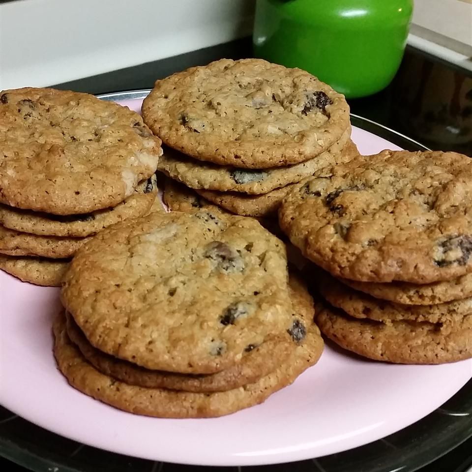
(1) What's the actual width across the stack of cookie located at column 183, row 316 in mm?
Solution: 83
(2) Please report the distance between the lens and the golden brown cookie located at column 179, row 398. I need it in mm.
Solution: 280
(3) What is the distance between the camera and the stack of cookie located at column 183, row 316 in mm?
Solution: 282
